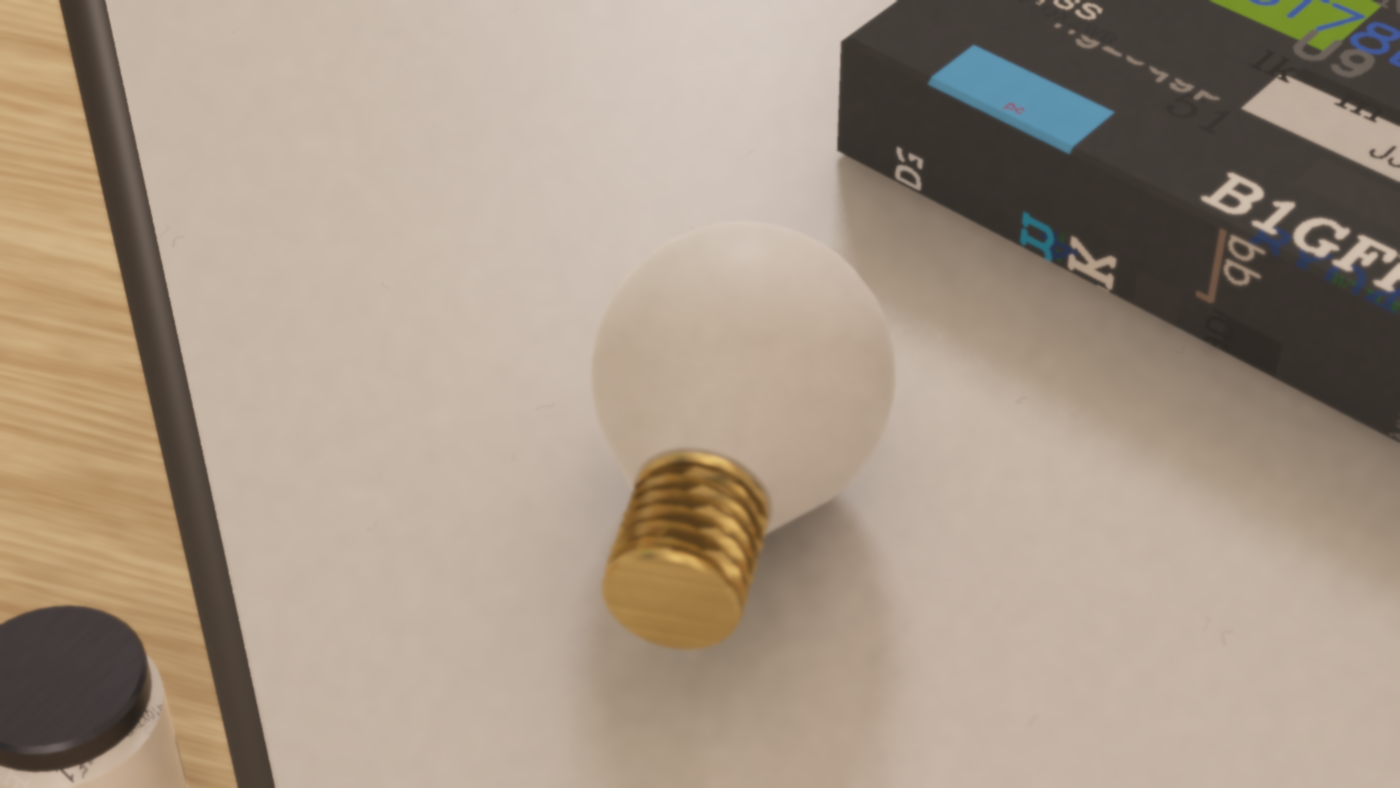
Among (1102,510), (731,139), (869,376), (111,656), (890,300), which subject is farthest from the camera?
(111,656)

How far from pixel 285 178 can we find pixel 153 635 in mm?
789

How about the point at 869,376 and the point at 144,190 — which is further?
the point at 144,190

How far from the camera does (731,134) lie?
1.243ft

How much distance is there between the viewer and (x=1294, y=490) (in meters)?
0.324

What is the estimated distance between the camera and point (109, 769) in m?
0.944

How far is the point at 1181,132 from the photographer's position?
0.343m

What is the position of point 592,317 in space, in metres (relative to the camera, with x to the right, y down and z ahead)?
(-0.015, -0.011, 0.350)

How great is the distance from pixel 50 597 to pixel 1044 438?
885 millimetres

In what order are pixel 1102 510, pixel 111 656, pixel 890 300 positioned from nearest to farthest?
pixel 1102 510
pixel 890 300
pixel 111 656

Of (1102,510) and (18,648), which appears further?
(18,648)

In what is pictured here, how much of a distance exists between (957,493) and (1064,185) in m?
0.050

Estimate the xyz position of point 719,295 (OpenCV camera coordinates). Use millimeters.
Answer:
(2, -12, 297)

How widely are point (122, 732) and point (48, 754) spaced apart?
0.095 feet

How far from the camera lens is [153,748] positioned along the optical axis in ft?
3.156

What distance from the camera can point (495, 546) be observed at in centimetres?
31.9

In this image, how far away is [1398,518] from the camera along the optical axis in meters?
0.321

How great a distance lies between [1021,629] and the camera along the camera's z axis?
30.8 centimetres

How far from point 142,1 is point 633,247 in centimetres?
10.2

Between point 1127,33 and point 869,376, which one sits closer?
point 869,376

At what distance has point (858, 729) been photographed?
0.297 metres

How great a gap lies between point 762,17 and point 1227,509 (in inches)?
4.84

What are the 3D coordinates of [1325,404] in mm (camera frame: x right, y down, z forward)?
(84, 1, 335)
